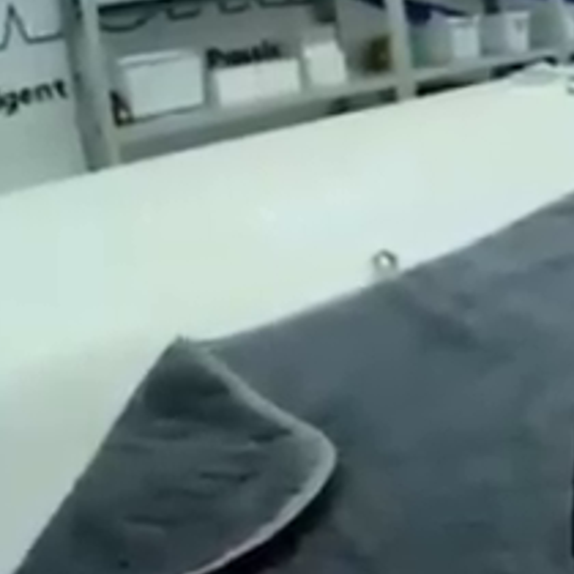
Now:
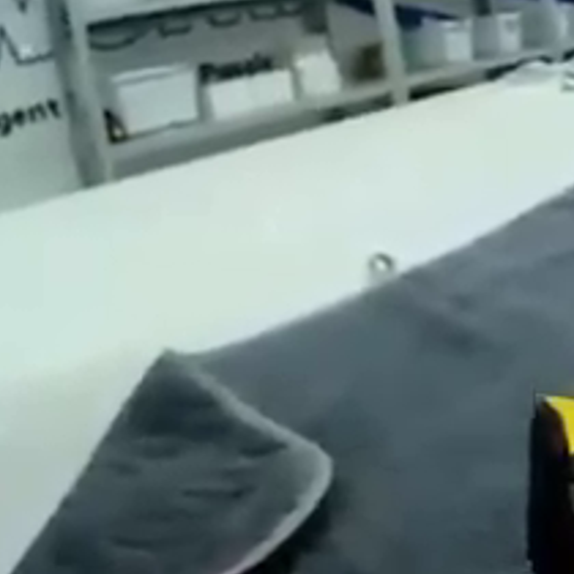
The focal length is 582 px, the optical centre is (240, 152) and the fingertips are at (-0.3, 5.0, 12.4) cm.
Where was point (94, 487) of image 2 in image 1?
[108, 468]
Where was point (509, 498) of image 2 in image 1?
[502, 490]
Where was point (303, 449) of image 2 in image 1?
[308, 437]
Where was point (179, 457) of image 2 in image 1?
[190, 441]
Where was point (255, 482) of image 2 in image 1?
[262, 466]
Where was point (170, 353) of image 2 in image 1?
[183, 340]
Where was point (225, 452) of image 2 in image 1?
[234, 437]
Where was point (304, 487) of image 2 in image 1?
[308, 473]
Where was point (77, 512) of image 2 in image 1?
[93, 491]
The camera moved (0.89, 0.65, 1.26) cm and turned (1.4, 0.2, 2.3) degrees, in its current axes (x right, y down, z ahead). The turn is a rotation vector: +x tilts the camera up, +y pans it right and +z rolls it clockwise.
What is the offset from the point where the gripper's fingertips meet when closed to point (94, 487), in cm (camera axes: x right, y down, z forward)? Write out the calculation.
Same point in image 1: (108, 468)
Lens distortion: too large to triangulate
Depth by eye ≈ 22.8 cm
Right of the camera ≈ -6.7 cm
Down from the camera ≈ 15.3 cm
Offset = (right, down, depth) - fingertips = (-6.7, 15.3, 22.8) - (-0.3, 5.0, 12.4) = (-6.4, 10.3, 10.4) cm
Would closing now pinch that exact spot? no
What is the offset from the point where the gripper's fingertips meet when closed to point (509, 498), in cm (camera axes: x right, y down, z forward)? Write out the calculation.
Same point in image 1: (502, 490)
Lens distortion: too large to triangulate
Depth by eye ≈ 18.1 cm
Right of the camera ≈ 10.6 cm
Down from the camera ≈ 13.6 cm
Offset = (right, down, depth) - fingertips = (10.6, 13.6, 18.1) - (-0.3, 5.0, 12.4) = (10.9, 8.6, 5.7) cm
Would closing now pinch that exact spot? no
